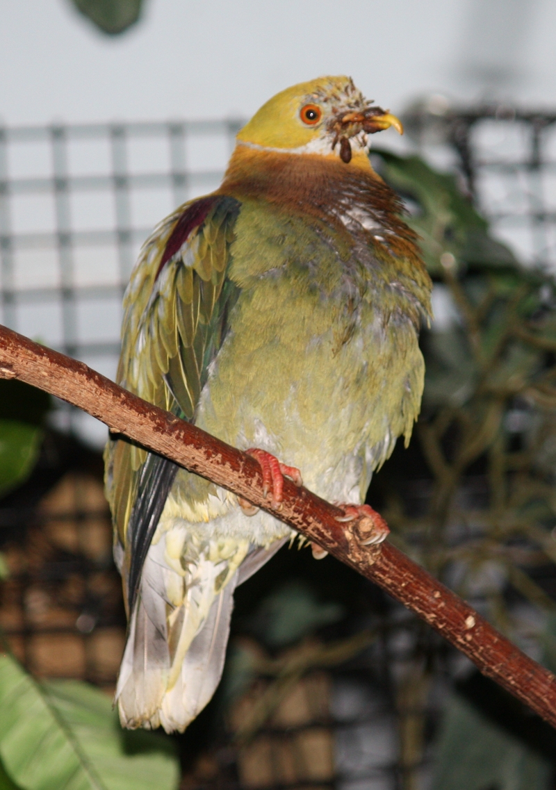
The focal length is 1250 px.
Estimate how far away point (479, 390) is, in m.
0.552
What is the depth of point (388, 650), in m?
0.662
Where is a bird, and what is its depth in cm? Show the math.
Pixel: (261, 374)
Edges: (148, 725), (352, 80)
Apparent size = sqrt((352 - 148)^2 + (725 - 80)^2) = 676 px
Physical size: about 21.9 cm
Distance from the camera = focal length * physical size / apparent size = 1250 * 21.9 / 676 = 40.5 cm
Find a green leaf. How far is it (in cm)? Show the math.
Pixel: (442, 214)
Edges: (377, 149), (493, 268)
Apparent size = sqrt((493 - 377)^2 + (268 - 149)^2) = 166 px
Physical size: about 7.2 cm
Distance from the camera = focal length * physical size / apparent size = 1250 * 7.2 / 166 = 54.2 cm
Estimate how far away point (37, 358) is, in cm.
31.6
